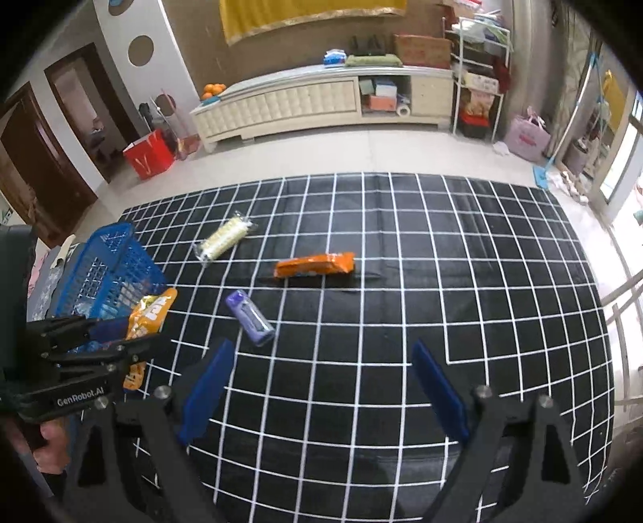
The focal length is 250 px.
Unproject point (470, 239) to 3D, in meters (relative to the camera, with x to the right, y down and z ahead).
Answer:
(0.222, -0.052, 0.320)

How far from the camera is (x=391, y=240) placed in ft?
1.117

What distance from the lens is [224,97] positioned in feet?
3.920

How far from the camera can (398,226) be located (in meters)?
0.353

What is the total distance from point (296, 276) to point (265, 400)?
0.546 feet

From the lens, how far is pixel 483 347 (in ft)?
0.782

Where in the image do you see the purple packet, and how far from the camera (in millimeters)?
(250, 318), 288 millimeters

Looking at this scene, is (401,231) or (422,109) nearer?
(401,231)

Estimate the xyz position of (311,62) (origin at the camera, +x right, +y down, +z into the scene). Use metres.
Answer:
(-0.080, -1.442, 1.221)

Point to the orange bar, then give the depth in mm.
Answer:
[316,265], 309 mm

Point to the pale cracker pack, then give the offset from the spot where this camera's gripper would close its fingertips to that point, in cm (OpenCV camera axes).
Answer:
[222,239], offset (-16.4, -9.3, 24.7)

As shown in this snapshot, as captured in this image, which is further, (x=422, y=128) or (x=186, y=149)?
(x=186, y=149)

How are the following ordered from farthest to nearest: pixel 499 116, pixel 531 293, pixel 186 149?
pixel 186 149, pixel 499 116, pixel 531 293

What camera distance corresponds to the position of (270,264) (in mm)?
351

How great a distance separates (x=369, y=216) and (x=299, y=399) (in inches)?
10.95

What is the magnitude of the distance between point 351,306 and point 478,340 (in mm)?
165

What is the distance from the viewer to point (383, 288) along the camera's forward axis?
0.996 ft

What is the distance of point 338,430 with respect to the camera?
0.730ft

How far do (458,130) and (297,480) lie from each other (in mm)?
1805

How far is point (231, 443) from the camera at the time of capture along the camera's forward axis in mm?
224
